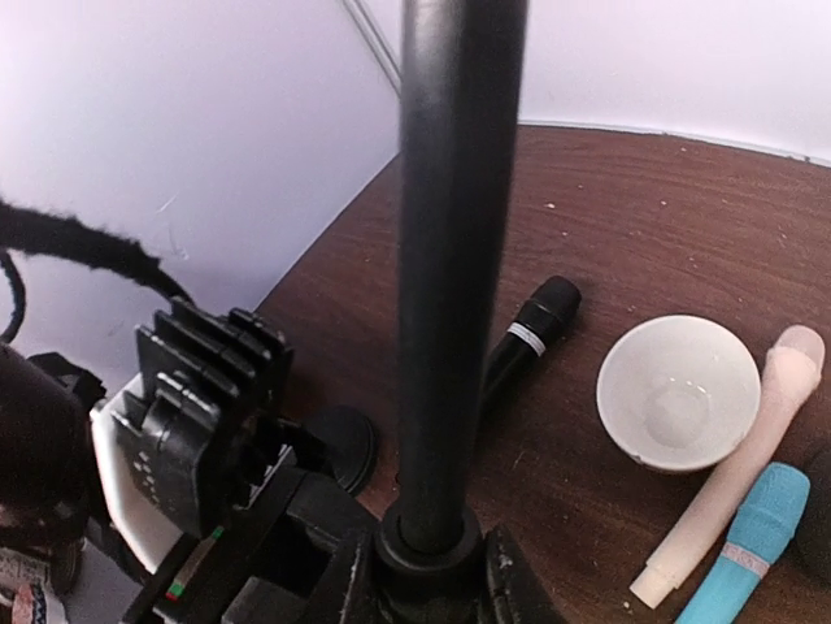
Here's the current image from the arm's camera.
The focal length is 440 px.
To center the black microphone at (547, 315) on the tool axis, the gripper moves 4 in right and 3 in down.
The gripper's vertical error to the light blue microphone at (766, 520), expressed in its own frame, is 4 in down.
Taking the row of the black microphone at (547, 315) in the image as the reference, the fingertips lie below it.
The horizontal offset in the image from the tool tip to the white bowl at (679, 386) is 8 in right.
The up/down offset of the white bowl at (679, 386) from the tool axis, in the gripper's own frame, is 4 in down.
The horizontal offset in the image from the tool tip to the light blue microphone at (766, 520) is 8 in right.
